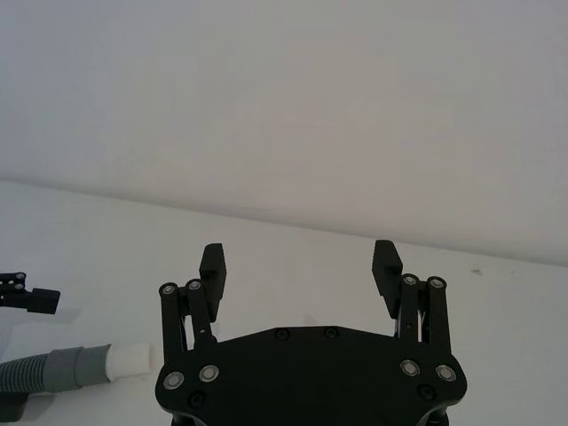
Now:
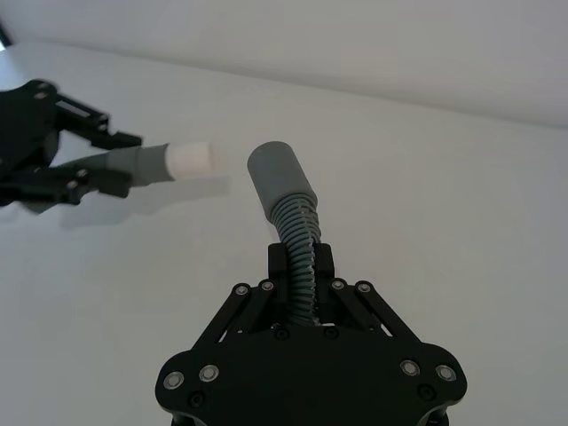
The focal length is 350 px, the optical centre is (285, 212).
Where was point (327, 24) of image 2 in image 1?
[249, 164]
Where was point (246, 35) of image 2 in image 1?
[173, 170]
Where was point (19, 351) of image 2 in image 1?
out of view
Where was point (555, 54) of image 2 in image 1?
[430, 194]
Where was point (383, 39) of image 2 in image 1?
[298, 178]
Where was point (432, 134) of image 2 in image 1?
[348, 258]
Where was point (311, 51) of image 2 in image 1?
[235, 185]
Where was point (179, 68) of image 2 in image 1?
[102, 197]
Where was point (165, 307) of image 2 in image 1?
out of view
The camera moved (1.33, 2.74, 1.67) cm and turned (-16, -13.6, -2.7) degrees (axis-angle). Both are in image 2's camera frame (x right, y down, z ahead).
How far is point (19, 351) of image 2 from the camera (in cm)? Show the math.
Match in image 1: out of view, so can't triangulate
Depth ≈ 20.6 cm
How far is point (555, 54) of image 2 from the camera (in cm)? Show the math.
Match in image 1: (430, 194)
Lens distortion: small
Without the rotation = (430, 194) rotated by (16, 13.6, 2.7) degrees = (557, 92)
Parallax in y = 92 - 54 = 38 px
Pixels from centre = 92 - 212 = -120 px
Depth = (focal length × move down - pixels from centre × move ahead) / parallax = (350 × 2.74 - (-120) × 1.67) / 38 = (959 - (-200.4)) / 38 = 1159.4 / 38 = 30.5 cm
